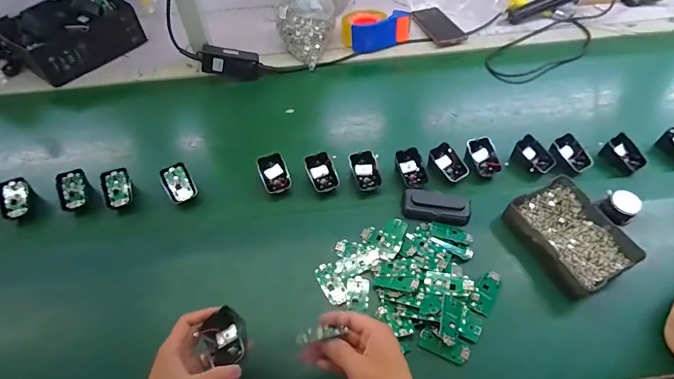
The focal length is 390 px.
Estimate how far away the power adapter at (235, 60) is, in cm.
80.5
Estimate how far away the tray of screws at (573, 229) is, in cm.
56.9
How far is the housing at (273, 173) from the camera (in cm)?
64.6
